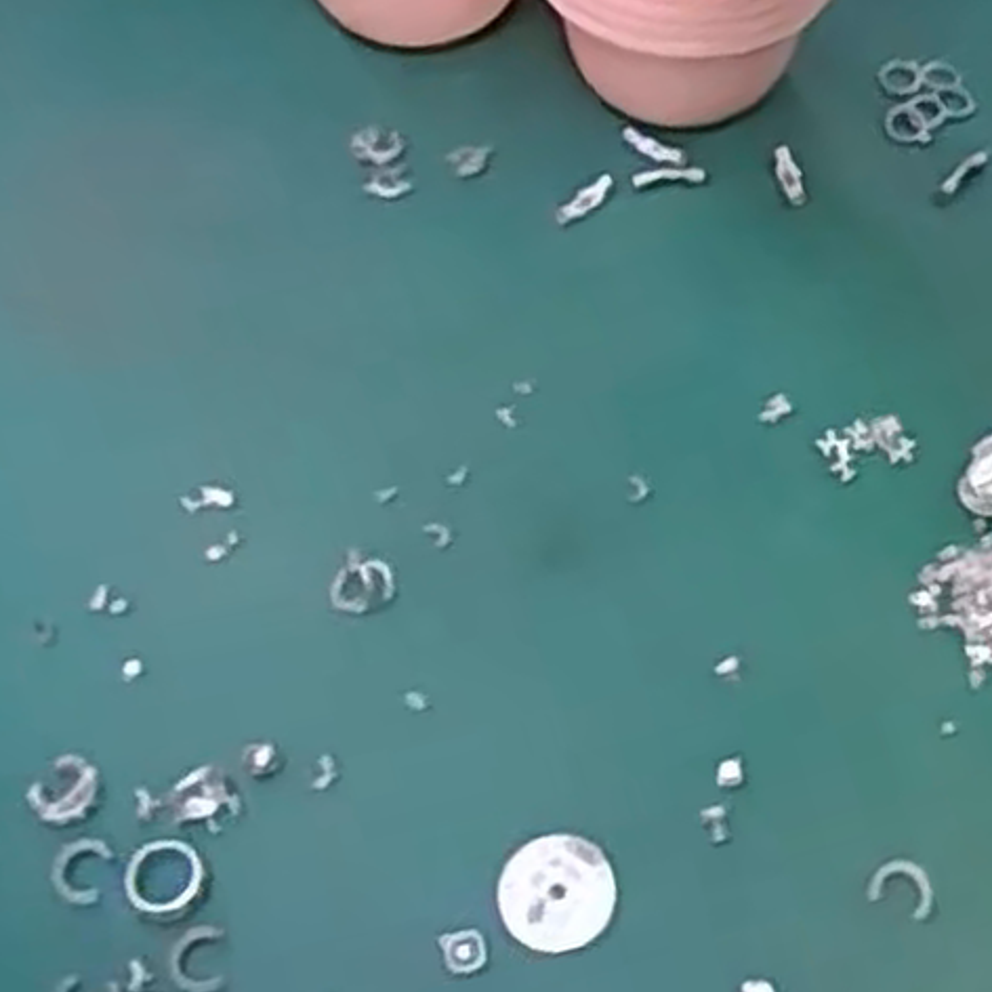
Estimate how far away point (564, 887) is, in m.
0.599
